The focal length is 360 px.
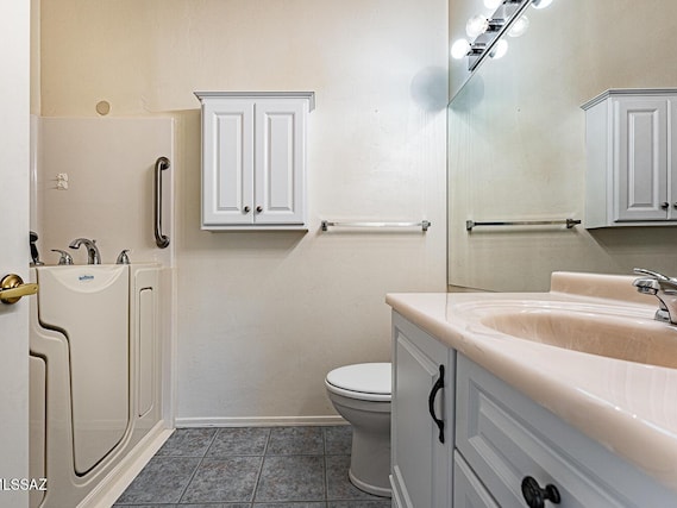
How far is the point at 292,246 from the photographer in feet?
6.64

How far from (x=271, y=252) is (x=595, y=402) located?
5.93 ft

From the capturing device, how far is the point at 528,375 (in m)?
0.40

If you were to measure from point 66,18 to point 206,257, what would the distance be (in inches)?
63.1

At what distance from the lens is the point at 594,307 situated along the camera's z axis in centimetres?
87

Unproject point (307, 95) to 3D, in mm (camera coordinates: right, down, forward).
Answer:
(-164, -824, 1843)

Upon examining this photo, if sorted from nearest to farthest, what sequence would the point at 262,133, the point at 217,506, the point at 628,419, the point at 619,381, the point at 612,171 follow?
the point at 628,419 → the point at 619,381 → the point at 612,171 → the point at 217,506 → the point at 262,133

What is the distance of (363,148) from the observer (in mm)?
2051

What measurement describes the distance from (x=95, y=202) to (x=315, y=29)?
159cm

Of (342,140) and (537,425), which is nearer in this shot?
(537,425)

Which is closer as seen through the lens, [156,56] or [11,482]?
[11,482]

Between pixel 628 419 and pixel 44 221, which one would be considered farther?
pixel 44 221

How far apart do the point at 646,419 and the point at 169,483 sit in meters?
1.73

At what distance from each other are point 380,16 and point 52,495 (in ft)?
8.54

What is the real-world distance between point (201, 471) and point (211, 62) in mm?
2119

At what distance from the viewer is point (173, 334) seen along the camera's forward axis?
198cm

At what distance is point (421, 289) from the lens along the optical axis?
2.07 metres

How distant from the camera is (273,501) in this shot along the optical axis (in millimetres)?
1381

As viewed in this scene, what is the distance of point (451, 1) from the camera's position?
2.05m

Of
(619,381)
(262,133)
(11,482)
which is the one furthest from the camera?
(262,133)

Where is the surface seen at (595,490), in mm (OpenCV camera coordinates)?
(238, 220, 343)

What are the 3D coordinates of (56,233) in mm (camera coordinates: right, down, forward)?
(-1590, -115, 1931)

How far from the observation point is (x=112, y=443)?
1417mm
